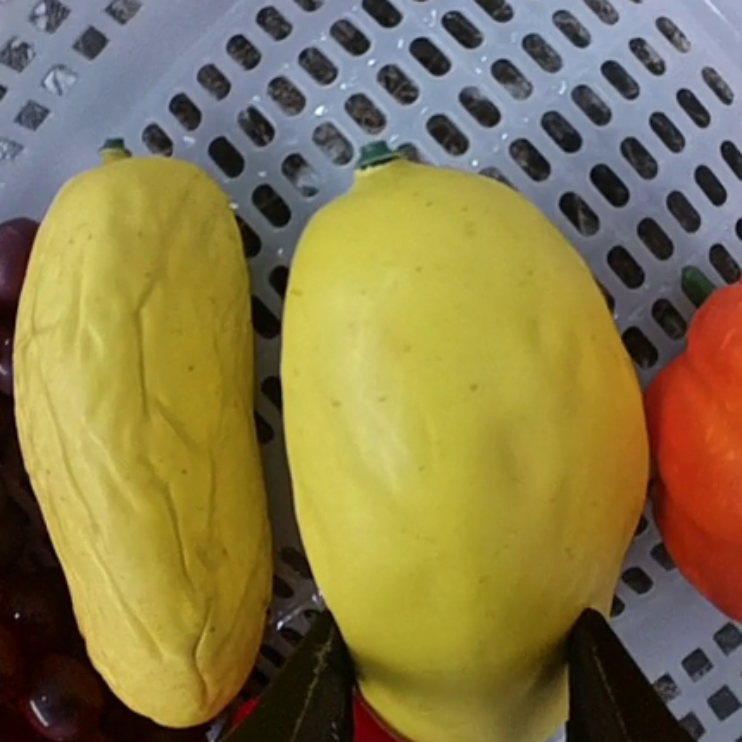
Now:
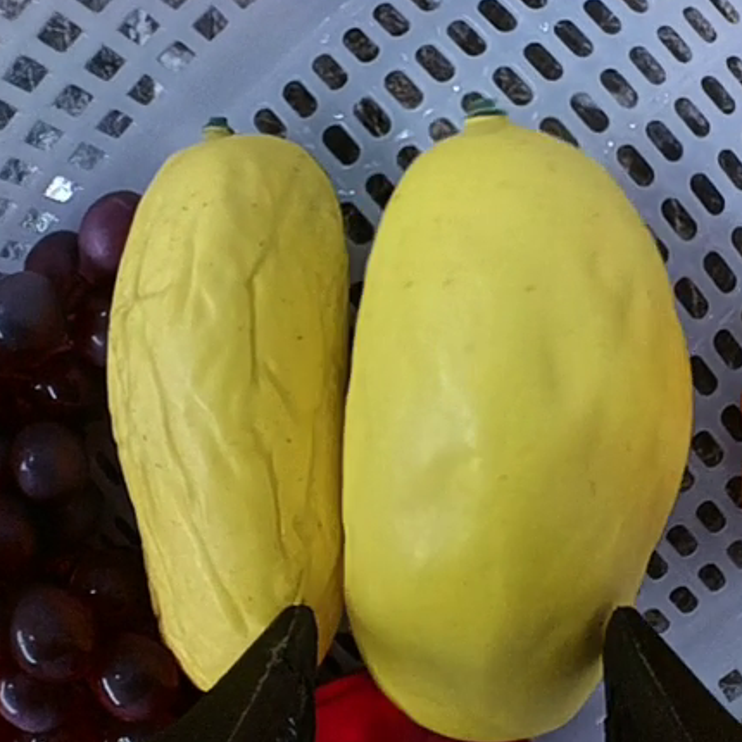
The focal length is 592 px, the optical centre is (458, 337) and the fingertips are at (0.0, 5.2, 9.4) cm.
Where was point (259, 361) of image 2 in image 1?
[149, 394]
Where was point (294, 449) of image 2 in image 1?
[191, 479]
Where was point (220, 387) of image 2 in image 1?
[111, 422]
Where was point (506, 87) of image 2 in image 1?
[394, 85]
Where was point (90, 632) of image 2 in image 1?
[13, 658]
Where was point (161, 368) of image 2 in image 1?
[56, 404]
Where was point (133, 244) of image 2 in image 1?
[31, 274]
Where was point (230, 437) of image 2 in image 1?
[125, 471]
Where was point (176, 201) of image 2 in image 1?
[65, 232]
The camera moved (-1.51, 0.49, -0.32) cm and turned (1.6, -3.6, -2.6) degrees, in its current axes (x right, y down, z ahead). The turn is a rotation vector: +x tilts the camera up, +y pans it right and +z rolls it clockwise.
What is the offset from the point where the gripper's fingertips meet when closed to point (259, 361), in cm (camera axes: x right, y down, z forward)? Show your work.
In image 1: (149, 394)
Lens distortion: too large to triangulate
Estimated depth ≈ 9.1 cm
Right of the camera ≈ -3.2 cm
Down from the camera ≈ 0.4 cm
From the fingertips = (right, down, depth) - fingertips = (-3.2, 0.4, 9.1) - (0.0, 5.2, 9.4) = (-3.2, -4.8, -0.3) cm
Between the fingers? no
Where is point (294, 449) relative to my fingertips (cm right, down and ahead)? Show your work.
In image 1: (191, 479)
Lens distortion: too large to triangulate
Estimated depth ≈ 9.4 cm
Right of the camera = (x - centre x) * depth / focal length = (294 - 458) * 9.4 / 592 = -2.6 cm
Down from the camera = (y - centre y) * depth / focal length = (449 - 337) * 9.4 / 592 = 1.8 cm
From the fingertips = (right, down, depth) - fingertips = (-2.6, 1.8, 9.4) - (0.0, 5.2, 9.4) = (-2.6, -3.4, 0.0) cm
Between the fingers? no
